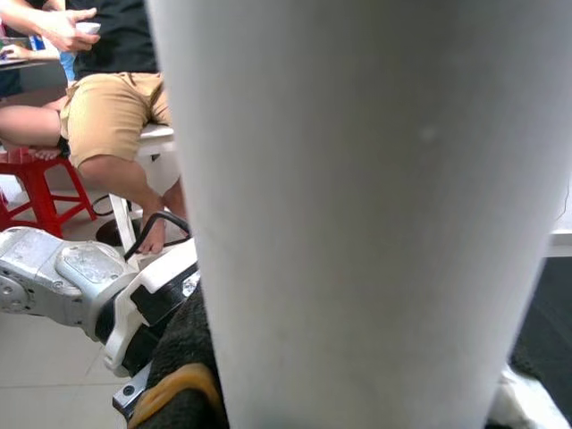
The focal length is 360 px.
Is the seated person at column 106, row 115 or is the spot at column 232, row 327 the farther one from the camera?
the seated person at column 106, row 115
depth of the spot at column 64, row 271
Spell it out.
eleven inches
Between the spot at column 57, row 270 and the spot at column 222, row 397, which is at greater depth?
the spot at column 57, row 270
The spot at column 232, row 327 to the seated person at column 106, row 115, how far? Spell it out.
forty-five inches
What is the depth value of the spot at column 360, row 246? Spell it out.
two inches
